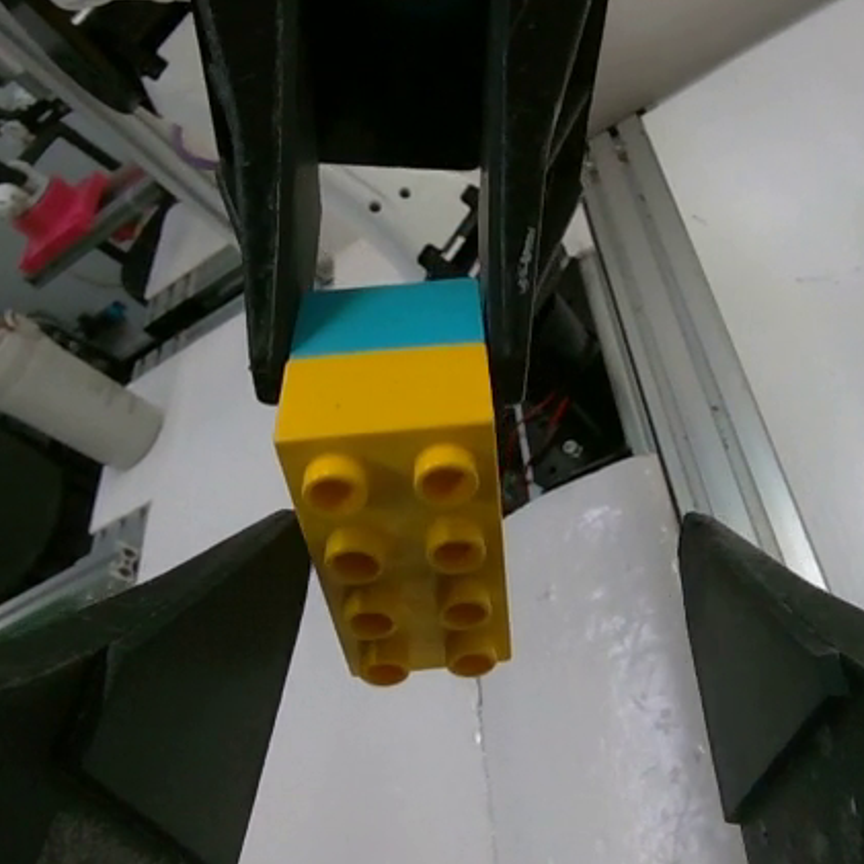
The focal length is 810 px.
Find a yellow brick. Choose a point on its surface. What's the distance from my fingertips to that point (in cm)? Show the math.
Where the fingertips would meet: at (491, 530), depth ≈ 14.9 cm
Yellow brick: at (399, 505), depth ≈ 12.0 cm
Forward = object depth − fingertip depth = 12.0 − 14.9 = -2.9 cm
Right of the fingertips ≈ -1.3 cm
Down from the fingertips ≈ -0.7 cm
Distance = √(forward² + right² + down²) = √((-2.9)² + (-1.3)² + (-0.7)²) = 3.3 cm
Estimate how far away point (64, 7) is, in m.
0.405
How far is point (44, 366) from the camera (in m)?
0.759
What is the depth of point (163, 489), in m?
0.803
